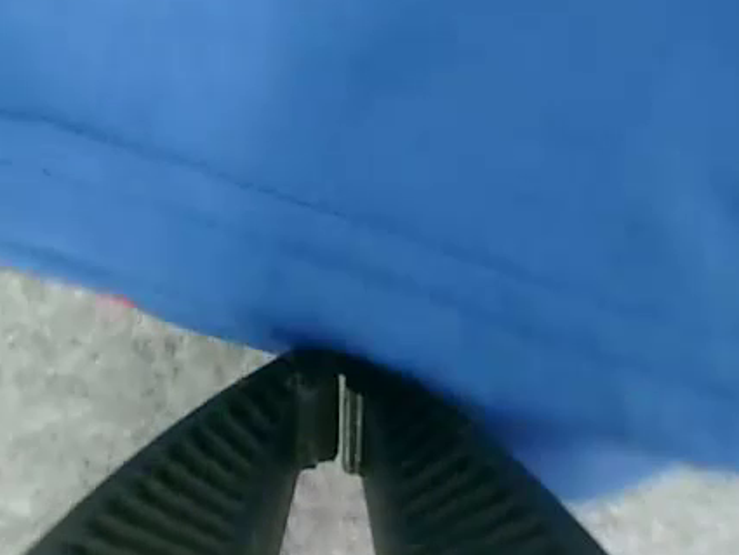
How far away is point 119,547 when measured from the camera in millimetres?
89

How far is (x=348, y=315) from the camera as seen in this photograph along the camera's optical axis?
129 millimetres

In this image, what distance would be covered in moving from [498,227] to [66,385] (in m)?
0.13

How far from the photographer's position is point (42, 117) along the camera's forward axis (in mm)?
120

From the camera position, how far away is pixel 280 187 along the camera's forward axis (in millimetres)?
126

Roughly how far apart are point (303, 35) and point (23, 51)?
0.04 meters

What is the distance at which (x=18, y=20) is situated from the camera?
4.53 inches

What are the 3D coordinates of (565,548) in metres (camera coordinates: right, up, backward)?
(0.022, -0.030, -0.088)

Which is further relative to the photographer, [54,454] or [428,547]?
[54,454]

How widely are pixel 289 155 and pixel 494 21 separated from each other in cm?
4.0

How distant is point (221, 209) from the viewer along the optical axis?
12.6 centimetres

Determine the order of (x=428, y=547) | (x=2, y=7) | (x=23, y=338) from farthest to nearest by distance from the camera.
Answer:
(x=23, y=338)
(x=2, y=7)
(x=428, y=547)

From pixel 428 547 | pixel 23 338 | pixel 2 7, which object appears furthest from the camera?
pixel 23 338

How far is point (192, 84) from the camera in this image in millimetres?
120

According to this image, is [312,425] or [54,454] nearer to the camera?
[312,425]

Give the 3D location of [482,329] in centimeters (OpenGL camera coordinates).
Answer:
(1.9, -0.9, -12.9)

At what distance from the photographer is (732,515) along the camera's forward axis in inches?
8.35

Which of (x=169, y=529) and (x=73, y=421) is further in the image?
(x=73, y=421)

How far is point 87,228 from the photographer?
0.410ft

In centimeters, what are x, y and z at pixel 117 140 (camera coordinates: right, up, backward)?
(-3.9, 2.1, -12.2)

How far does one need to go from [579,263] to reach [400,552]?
0.06m

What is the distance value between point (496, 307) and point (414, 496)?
4.0 centimetres

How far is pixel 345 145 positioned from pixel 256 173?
1.5 centimetres
